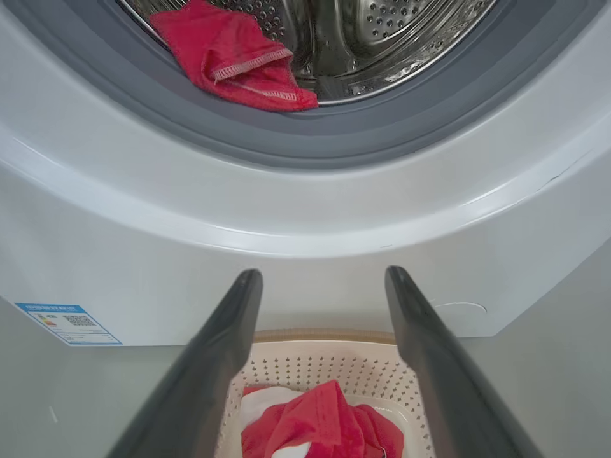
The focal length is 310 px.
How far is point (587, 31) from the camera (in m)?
0.188
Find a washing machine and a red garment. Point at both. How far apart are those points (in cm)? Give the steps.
Washing machine: pixel (515, 113), depth: about 22.9 cm
Red garment: pixel (235, 64), depth: about 24.5 cm
Difference in the image plane: about 21.8 cm
Depth difference = 24.5 - 22.9 = 1.6 cm
Straight-line distance = sqrt(difference in the image plane^2 + depth difference^2) = sqrt(21.8^2 + 1.6^2) = 21.9 cm
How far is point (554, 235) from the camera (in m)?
0.308
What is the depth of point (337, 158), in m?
0.268
